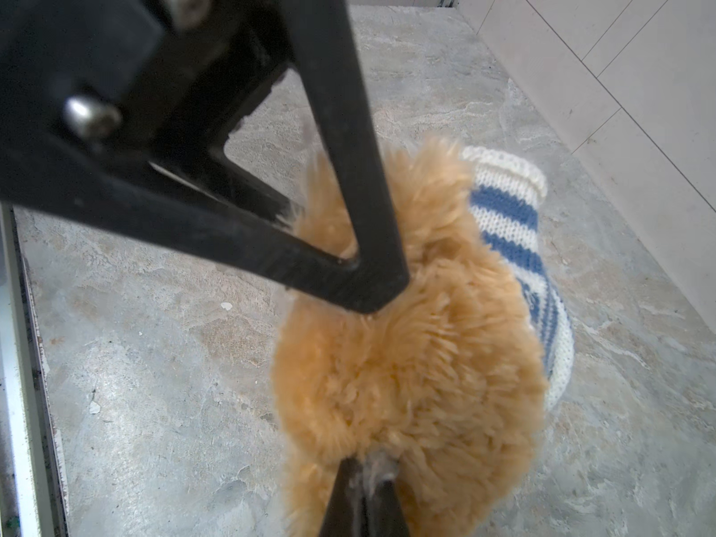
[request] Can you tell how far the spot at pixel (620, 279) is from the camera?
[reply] approx. 16.4 inches
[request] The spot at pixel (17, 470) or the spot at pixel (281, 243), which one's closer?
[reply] the spot at pixel (281, 243)
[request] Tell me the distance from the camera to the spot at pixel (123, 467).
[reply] approx. 7.8 inches
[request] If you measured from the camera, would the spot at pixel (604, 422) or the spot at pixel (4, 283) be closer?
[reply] the spot at pixel (4, 283)
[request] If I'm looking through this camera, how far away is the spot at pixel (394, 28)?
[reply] approx. 21.3 inches
